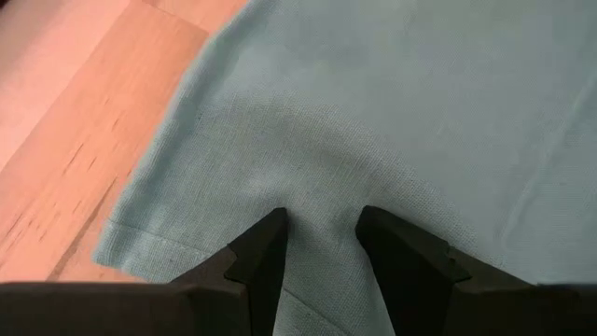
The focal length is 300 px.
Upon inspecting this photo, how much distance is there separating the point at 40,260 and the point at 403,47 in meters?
0.144

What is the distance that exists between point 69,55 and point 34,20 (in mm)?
21

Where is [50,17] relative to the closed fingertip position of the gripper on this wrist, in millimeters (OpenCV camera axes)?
(-106, -78, 5)

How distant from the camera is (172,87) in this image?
0.107 meters

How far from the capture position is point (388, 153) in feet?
0.329

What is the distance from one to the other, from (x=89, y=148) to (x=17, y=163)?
0.086ft

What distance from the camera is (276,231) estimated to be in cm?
8.5

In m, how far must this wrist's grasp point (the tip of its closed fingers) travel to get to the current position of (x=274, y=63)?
0.062

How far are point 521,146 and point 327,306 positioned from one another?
0.274ft

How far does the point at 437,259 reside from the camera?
6.7 centimetres

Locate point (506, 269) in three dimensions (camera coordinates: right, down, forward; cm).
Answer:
(6.5, 3.1, 9.5)

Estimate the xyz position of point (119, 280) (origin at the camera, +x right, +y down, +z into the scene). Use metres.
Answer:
(-0.059, 0.036, 0.098)

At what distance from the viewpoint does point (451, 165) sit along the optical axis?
3.92 inches

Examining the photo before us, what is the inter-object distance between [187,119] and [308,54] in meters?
0.049

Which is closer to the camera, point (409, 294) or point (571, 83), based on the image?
point (409, 294)

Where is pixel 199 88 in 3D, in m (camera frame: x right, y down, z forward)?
(-0.036, -0.029, 0.106)

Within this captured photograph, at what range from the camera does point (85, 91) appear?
0.109 m

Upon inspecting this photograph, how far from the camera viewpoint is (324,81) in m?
0.108

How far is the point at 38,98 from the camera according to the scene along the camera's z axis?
0.109 m

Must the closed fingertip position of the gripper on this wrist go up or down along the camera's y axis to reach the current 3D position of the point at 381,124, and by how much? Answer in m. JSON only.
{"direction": "up", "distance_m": 0.035}

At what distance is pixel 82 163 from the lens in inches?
4.09

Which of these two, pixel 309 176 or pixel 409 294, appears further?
pixel 309 176

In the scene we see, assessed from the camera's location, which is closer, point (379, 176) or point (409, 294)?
point (409, 294)

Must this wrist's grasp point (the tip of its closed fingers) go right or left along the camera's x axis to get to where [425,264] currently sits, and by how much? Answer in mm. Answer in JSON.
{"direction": "right", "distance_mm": 18}

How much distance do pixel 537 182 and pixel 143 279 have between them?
134mm
